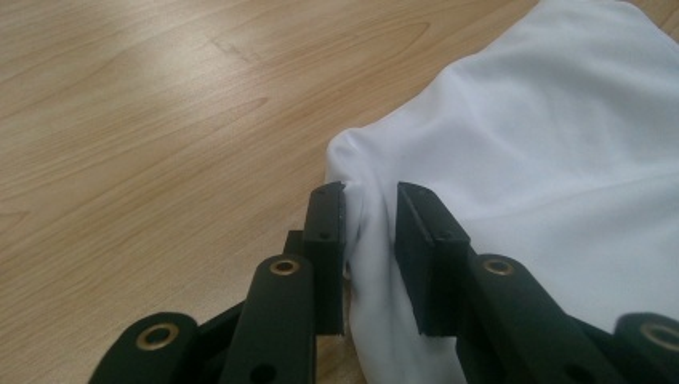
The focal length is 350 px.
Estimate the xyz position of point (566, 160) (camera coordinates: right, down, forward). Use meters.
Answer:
(0.083, -0.012, 0.127)

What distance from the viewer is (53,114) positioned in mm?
136

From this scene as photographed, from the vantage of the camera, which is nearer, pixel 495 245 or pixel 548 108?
pixel 495 245

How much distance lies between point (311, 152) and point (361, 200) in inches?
1.57

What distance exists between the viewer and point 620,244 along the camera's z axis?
100 millimetres

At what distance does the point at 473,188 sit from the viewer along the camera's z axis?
0.12 m

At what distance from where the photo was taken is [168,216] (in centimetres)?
11.5

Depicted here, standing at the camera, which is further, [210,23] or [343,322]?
[210,23]

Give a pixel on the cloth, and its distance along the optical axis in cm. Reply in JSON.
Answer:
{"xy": [546, 144], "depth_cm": 13.3}

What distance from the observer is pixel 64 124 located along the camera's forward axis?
0.439 ft

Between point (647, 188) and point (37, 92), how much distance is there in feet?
0.75

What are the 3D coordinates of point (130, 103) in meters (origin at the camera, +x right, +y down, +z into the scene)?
(-0.086, -0.036, 0.141)

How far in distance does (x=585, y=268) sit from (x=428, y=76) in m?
0.10

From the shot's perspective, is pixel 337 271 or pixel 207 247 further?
pixel 207 247

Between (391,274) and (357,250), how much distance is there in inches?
0.42

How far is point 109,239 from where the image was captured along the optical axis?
0.360ft

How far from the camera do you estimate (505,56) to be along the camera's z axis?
0.16 m

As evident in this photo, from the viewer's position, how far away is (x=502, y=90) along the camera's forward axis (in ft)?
0.49
